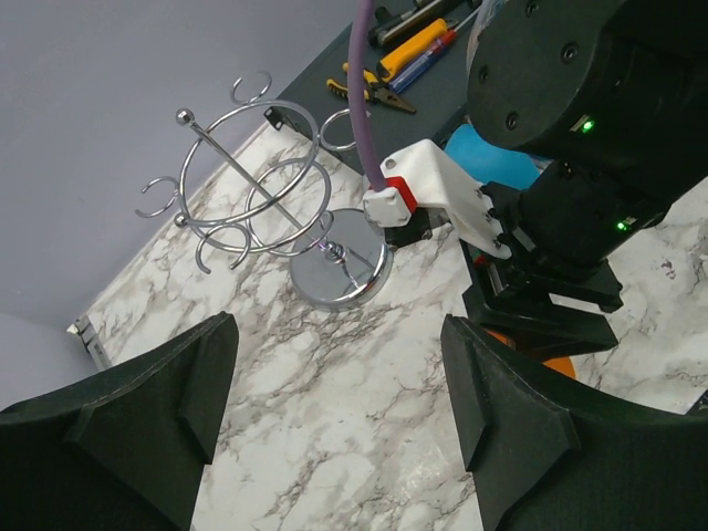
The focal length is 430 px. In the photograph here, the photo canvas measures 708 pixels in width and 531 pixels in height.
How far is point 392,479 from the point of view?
465 mm

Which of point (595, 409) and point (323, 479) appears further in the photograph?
point (323, 479)

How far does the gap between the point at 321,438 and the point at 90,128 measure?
1.721 ft

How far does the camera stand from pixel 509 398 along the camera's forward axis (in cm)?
8.7

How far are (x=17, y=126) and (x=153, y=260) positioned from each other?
26.4cm

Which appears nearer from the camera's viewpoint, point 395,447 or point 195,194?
point 395,447

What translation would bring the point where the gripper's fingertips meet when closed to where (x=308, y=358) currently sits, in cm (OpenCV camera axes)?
(-5.7, 9.4, 40.6)

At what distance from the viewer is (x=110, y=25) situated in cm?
54.8

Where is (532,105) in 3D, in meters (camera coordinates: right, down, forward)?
(0.061, -0.058, 0.151)

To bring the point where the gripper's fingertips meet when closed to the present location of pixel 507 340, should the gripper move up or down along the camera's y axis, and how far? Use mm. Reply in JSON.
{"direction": "down", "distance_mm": 20}

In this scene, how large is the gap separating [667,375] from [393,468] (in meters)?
0.290

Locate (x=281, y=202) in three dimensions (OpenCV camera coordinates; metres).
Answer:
(-0.119, -0.106, 0.677)

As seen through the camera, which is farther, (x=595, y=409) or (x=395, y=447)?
(x=395, y=447)

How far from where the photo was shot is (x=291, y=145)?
722mm

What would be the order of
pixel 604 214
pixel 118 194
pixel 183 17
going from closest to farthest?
pixel 604 214 < pixel 183 17 < pixel 118 194

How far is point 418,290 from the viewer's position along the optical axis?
0.540 meters

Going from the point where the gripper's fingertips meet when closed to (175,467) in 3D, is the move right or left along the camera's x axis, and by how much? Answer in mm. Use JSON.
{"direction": "left", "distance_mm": 36}

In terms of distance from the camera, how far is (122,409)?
78mm

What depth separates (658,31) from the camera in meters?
0.132

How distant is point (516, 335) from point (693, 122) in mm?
130

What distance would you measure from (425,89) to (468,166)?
20.5 cm

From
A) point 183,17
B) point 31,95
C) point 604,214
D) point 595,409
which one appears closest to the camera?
point 595,409

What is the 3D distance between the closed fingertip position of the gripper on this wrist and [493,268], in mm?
113

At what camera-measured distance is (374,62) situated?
0.659m

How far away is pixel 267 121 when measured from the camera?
76.9cm

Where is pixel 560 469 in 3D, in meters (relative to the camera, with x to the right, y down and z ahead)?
(0.031, 0.030, 0.065)

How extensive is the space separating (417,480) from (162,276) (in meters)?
0.508
